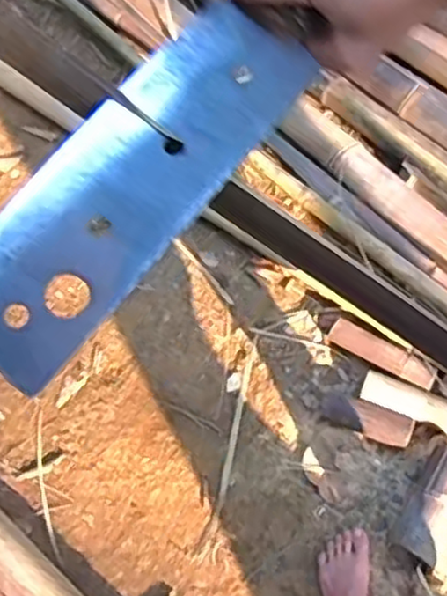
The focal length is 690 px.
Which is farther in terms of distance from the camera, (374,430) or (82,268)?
(374,430)

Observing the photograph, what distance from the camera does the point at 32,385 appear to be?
30.9cm

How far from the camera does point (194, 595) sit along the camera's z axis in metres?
1.36

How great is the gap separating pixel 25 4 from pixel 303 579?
1.77m

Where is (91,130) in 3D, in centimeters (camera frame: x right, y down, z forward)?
(-6.3, -8.1, 33.9)

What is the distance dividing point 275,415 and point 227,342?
194 mm

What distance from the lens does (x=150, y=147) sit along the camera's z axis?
0.34m

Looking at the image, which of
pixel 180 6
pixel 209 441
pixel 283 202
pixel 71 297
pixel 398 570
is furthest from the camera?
pixel 180 6

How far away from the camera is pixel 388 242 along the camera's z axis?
156.0 centimetres

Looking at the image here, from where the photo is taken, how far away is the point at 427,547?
4.129 ft

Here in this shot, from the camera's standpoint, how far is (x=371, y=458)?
1.41 meters

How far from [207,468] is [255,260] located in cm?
48.4

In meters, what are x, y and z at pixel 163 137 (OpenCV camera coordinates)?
(-0.028, -0.078, 0.335)

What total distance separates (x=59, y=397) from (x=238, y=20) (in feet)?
4.12

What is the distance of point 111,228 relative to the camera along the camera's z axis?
1.074 ft

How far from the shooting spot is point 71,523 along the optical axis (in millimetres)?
1423

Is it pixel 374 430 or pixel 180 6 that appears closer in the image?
pixel 374 430

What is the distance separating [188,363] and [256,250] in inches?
12.33

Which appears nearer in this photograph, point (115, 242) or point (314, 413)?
point (115, 242)

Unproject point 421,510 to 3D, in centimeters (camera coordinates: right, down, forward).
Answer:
(37.1, 39.5, 127.3)

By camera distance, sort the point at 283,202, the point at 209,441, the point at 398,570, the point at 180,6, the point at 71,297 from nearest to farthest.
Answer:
the point at 71,297 < the point at 398,570 < the point at 209,441 < the point at 283,202 < the point at 180,6

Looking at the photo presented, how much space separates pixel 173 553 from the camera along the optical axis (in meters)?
1.39

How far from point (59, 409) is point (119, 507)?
239 mm
